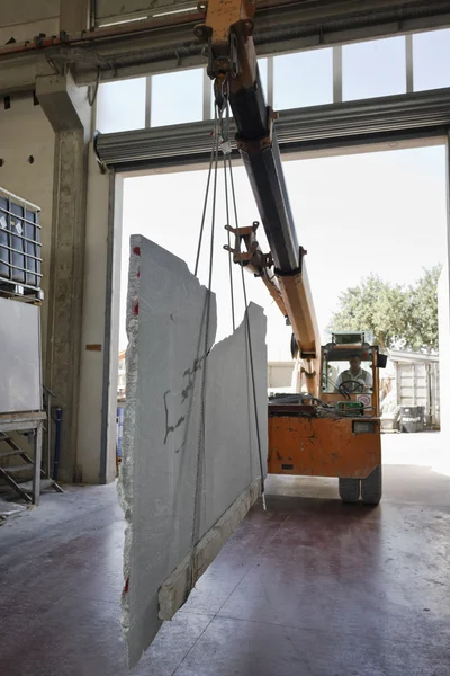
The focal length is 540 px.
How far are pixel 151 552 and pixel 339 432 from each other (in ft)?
16.0

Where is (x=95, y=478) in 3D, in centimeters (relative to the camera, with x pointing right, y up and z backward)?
(-200, -215, -823)

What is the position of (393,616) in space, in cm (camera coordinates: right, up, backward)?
(109, -180, -347)

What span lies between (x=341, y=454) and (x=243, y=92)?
4259 millimetres

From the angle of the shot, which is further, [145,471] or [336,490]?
[336,490]

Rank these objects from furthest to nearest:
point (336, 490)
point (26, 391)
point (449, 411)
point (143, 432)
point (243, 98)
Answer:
point (449, 411) > point (336, 490) > point (26, 391) > point (243, 98) > point (143, 432)

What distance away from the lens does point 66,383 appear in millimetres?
8297

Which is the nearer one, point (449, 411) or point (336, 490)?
point (336, 490)

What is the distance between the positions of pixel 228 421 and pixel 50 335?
597 centimetres

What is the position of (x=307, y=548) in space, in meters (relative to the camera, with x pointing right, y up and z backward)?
(0.76, -1.93, -4.92)

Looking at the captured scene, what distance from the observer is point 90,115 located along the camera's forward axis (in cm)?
885

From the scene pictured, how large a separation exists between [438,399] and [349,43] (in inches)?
572

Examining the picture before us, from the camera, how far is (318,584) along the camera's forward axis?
13.2ft

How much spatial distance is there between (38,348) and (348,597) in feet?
16.1

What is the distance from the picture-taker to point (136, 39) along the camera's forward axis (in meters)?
7.95

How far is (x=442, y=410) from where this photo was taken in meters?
12.9

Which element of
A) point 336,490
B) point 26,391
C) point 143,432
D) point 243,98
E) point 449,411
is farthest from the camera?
point 449,411

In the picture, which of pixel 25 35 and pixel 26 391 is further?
pixel 25 35

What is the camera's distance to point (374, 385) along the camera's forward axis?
8469 millimetres

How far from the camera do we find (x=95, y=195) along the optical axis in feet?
28.8

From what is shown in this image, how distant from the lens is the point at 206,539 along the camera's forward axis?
8.66ft

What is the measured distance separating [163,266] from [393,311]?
2595 centimetres

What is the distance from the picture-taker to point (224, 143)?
3061 mm
